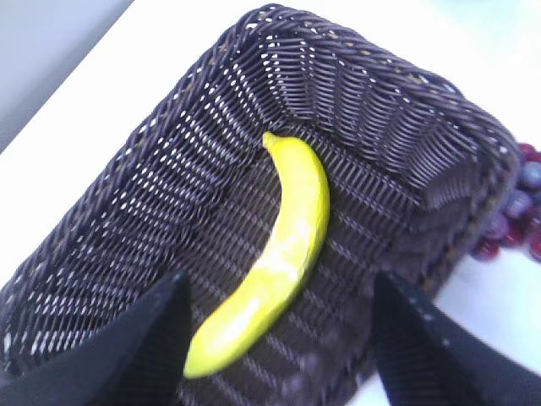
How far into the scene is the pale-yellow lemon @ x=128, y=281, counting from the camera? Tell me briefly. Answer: I'd need a view that shows the pale-yellow lemon, and this one doesn't.
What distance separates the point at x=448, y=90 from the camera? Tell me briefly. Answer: Around 230mm.
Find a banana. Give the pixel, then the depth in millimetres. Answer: x=283, y=245, 292mm
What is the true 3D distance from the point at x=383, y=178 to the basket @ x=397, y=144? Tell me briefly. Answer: They're about 38mm apart.
